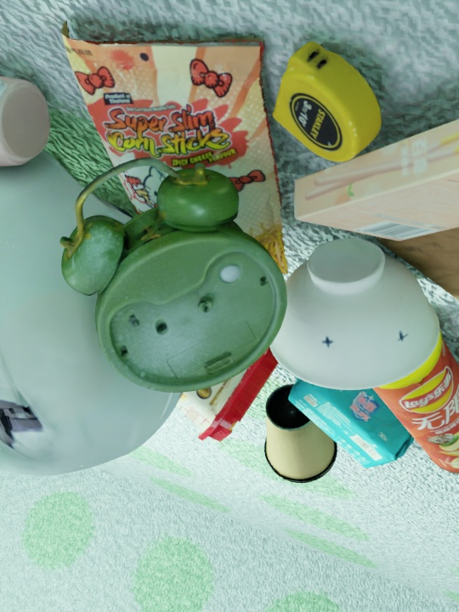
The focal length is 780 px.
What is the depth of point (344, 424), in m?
0.778
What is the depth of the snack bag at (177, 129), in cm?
50.4
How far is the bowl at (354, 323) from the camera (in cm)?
53.5
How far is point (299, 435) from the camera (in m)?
0.914
